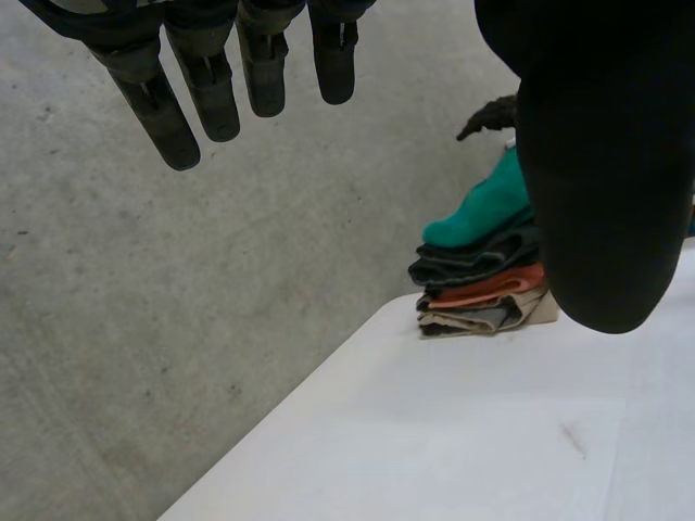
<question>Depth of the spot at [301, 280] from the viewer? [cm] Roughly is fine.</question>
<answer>85 cm</answer>
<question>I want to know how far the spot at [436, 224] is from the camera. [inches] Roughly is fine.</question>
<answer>26 in</answer>
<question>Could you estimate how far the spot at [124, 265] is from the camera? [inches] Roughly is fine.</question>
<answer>25 in</answer>
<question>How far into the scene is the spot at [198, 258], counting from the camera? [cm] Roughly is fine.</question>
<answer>71 cm</answer>
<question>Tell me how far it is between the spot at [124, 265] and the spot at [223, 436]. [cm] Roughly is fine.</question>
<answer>31 cm</answer>
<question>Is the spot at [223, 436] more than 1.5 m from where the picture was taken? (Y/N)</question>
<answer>N</answer>
